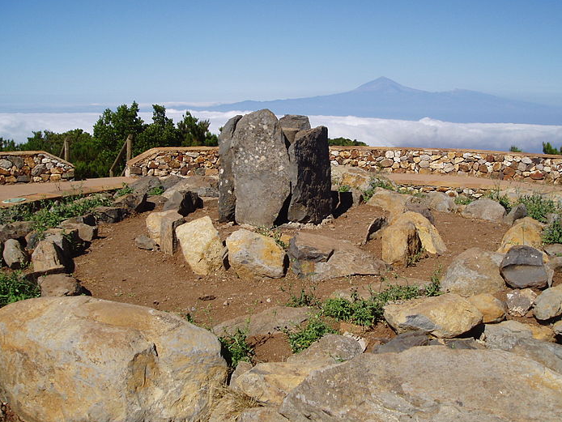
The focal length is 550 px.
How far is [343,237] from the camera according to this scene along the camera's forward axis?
27.8 ft

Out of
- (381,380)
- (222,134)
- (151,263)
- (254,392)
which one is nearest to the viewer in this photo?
(381,380)

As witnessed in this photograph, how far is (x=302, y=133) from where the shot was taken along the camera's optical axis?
29.5 feet

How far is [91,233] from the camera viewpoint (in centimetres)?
859

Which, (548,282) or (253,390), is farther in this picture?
(548,282)

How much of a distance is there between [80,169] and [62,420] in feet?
43.9

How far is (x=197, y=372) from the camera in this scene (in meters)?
4.29

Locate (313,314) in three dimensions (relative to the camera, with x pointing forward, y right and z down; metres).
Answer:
(5.84, 0.35, 1.10)

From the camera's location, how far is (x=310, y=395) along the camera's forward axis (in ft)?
12.2

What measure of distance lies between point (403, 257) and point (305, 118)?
10.9 ft

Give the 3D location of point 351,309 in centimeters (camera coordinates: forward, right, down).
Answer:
(587, 75, 104)

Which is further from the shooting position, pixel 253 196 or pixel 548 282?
pixel 253 196

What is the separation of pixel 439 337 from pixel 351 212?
4976mm

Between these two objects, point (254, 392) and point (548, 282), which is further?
point (548, 282)

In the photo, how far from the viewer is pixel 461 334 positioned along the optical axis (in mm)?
5180

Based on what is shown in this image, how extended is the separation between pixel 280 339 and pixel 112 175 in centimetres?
1362

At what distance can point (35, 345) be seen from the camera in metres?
4.27

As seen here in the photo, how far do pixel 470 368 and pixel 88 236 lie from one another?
21.3ft

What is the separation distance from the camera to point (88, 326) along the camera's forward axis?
425cm

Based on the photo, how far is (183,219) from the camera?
27.3 feet

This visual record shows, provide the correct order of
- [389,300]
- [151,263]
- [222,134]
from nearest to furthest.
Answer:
1. [389,300]
2. [151,263]
3. [222,134]

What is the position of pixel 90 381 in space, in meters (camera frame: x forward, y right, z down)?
(4.01, -1.37, 1.22)

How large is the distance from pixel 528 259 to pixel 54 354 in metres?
5.15
